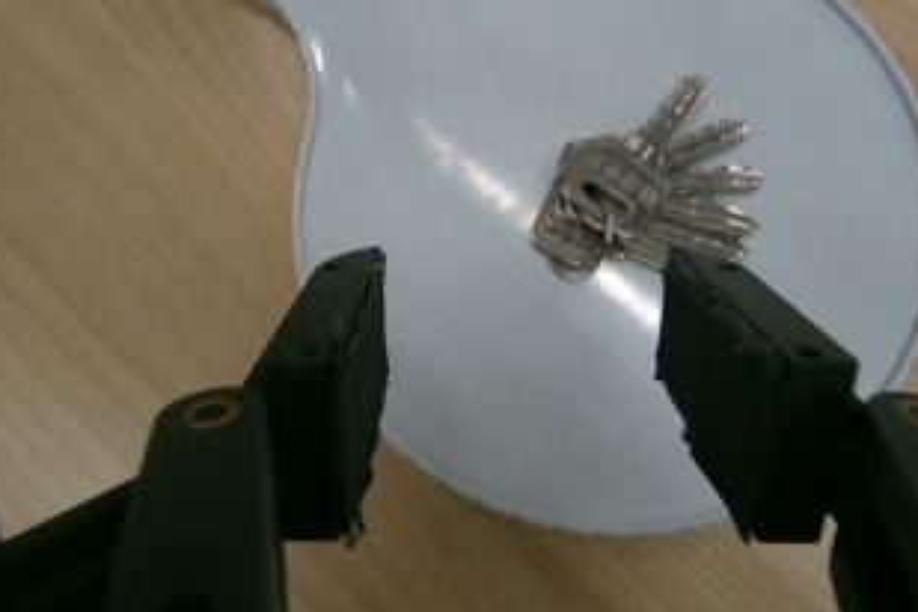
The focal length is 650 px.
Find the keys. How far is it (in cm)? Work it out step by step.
Location: (643, 197)
Edge pixels: (554, 178), (756, 170)
Apparent size = √((756 − 554)² + (178 − 170)²) = 202 px
Real size ≈ 5.3 cm
Depth = focal length × real size ÷ apparent size = 650 × 5.3 ÷ 202 = 17.1 cm
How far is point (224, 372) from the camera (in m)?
0.19
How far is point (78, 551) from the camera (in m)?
0.06
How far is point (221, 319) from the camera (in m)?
0.19
